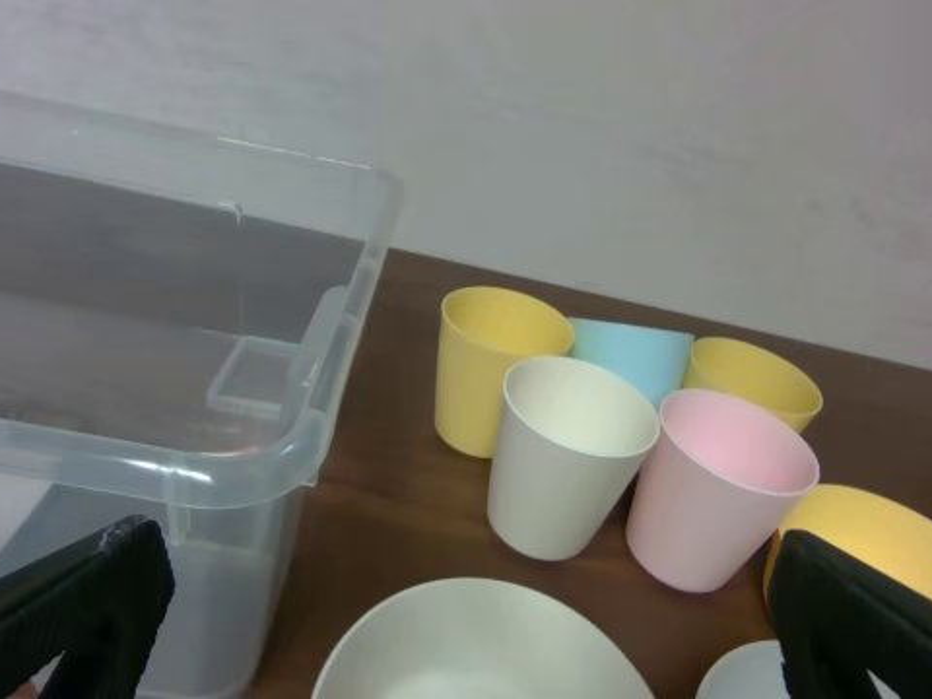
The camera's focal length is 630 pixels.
is the gripper right of the pink cup
Reply YES or NO.
NO.
What's the straight-line gap from fingertip to the yellow bowl at pixel (x=878, y=531)? In centimeters, please.
About 34.3 centimeters.
Would the hand remain short of the pink cup following a 30 centimeters forward move along its axis? Reply YES or NO.
NO.
